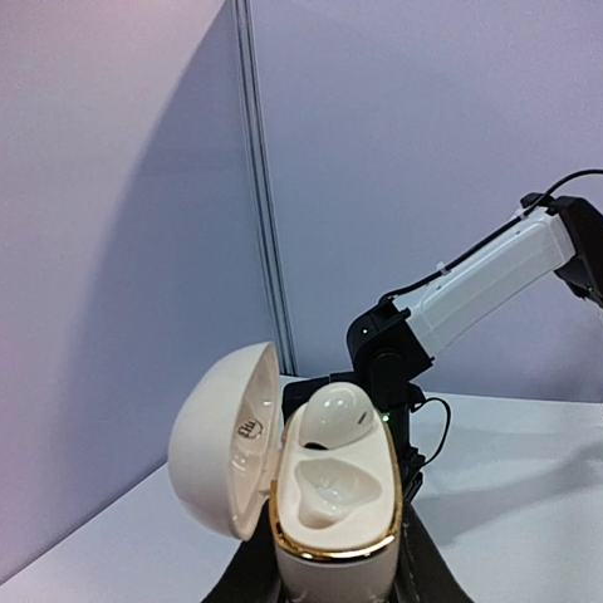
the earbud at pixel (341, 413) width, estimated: 0.014 m.
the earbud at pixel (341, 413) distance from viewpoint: 0.082 m.
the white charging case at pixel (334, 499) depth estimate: 0.069 m.
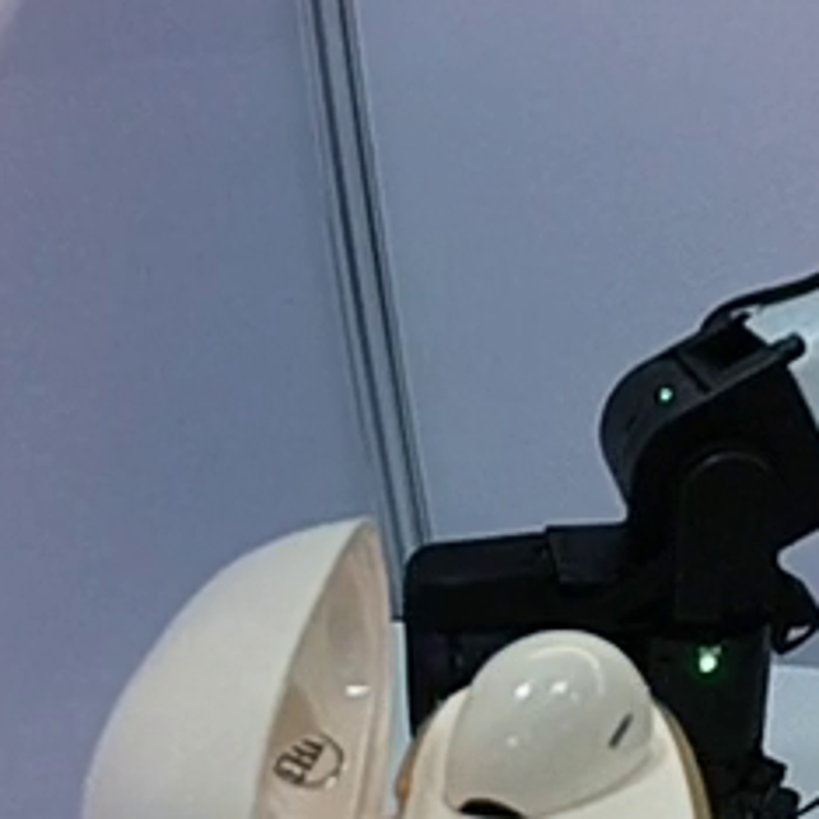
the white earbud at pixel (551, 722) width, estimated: 0.014 m.
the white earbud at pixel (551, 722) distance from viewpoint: 0.080 m.
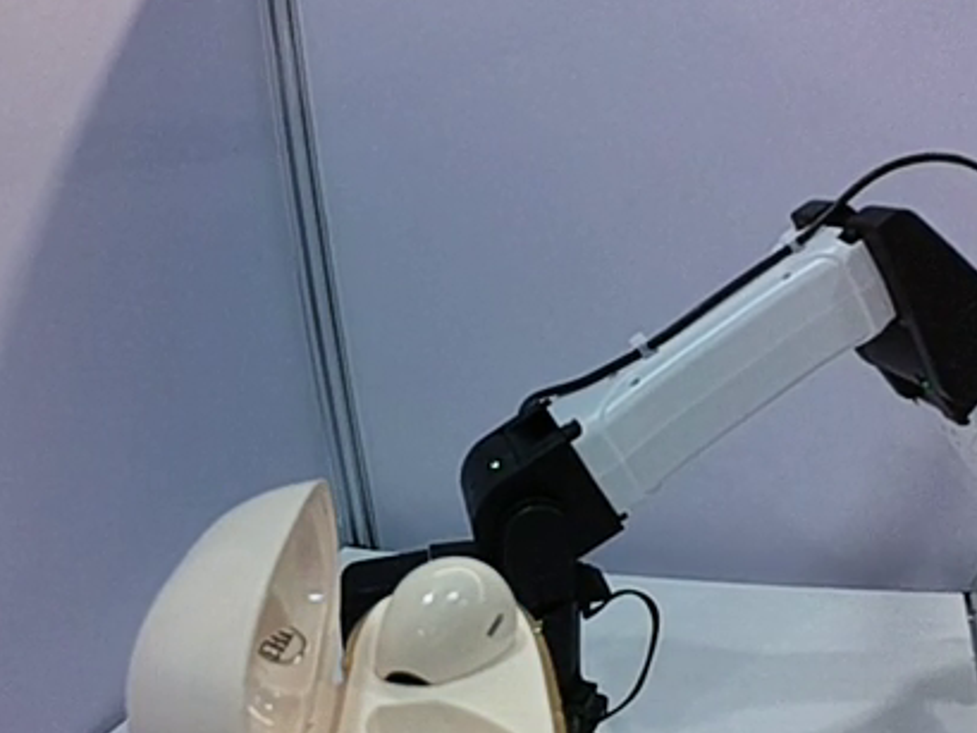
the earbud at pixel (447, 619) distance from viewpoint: 0.081 m.
